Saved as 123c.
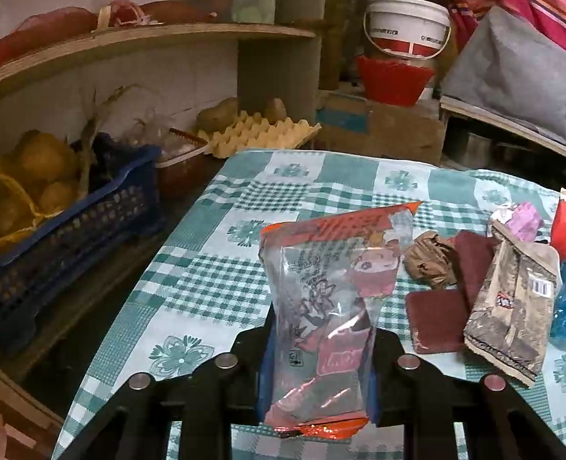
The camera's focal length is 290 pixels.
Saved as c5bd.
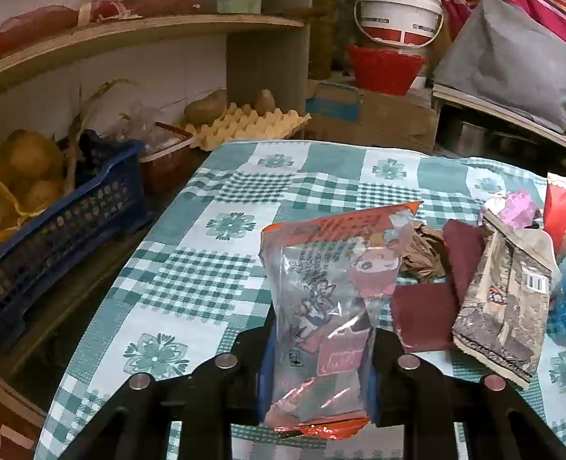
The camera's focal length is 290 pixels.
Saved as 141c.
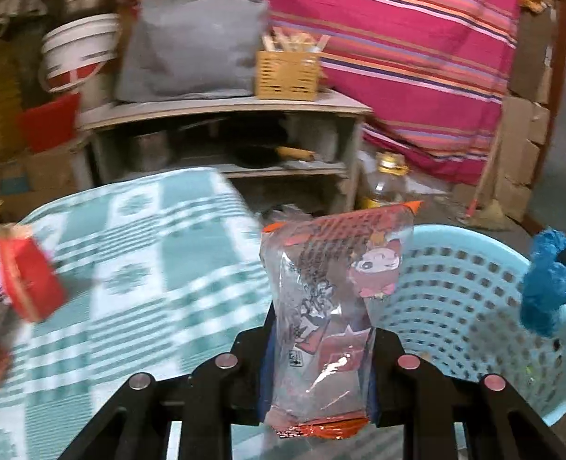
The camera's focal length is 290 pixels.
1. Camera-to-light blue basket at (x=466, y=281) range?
12.3 inches
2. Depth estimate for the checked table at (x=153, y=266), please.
10.7 inches
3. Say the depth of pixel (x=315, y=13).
31.5 inches
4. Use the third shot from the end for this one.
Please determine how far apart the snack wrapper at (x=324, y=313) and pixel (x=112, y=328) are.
7.6 inches
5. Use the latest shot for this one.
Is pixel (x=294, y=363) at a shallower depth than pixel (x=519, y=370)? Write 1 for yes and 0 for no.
1
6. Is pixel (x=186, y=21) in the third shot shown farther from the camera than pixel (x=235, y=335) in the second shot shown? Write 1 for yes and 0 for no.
1
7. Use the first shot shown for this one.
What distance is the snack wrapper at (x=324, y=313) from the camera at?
3.5 inches
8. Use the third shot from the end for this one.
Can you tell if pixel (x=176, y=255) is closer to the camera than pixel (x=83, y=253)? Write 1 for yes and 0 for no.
1
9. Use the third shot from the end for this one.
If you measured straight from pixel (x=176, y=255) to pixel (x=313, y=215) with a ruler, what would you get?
6.0 inches
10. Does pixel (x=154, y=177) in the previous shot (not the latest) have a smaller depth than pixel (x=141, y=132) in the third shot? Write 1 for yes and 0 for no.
1
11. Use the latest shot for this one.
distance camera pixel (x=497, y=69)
37.9 inches
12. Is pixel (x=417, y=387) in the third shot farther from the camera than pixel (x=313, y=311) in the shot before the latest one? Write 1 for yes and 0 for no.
0
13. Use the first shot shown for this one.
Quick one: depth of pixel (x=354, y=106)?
27.9 inches
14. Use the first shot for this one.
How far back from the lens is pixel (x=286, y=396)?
3.1 inches
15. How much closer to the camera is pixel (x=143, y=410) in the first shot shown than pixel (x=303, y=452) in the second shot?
2.6 inches
